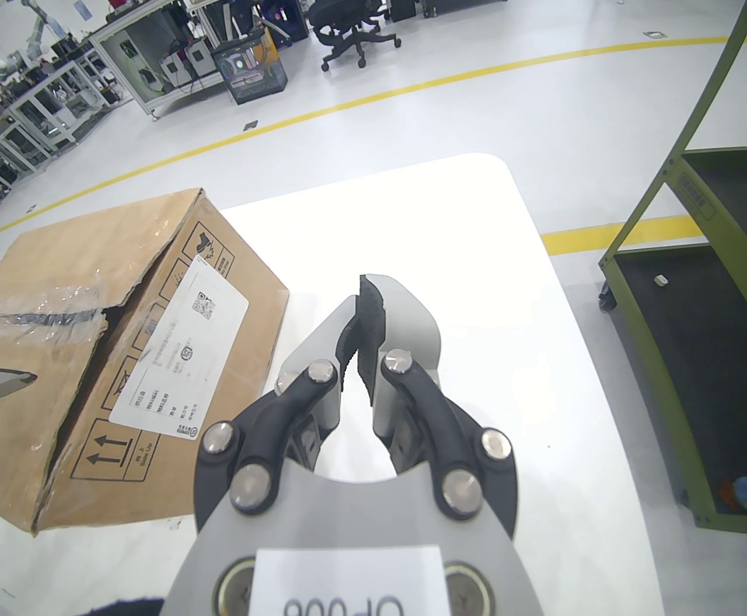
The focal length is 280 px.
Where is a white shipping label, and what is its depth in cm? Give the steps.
Location: (180, 361)
Endpoints: (150, 431), (226, 279)
Span in pixels = sqrt((226 - 150)**2 + (431 - 279)**2) = 170 px
True span ~ 13.1 cm
Distance = focal length * true span / span in pixels = 280 * 13.1 / 170 = 21.6 cm
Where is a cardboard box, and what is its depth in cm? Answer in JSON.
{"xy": [71, 303], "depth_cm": 19.4}
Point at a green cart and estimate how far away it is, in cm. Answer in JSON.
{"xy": [649, 373], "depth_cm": 60.2}
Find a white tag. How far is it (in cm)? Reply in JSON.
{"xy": [344, 583], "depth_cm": 4.6}
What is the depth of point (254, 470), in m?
0.059
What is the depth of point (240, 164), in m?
1.859
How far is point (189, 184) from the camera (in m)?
1.903
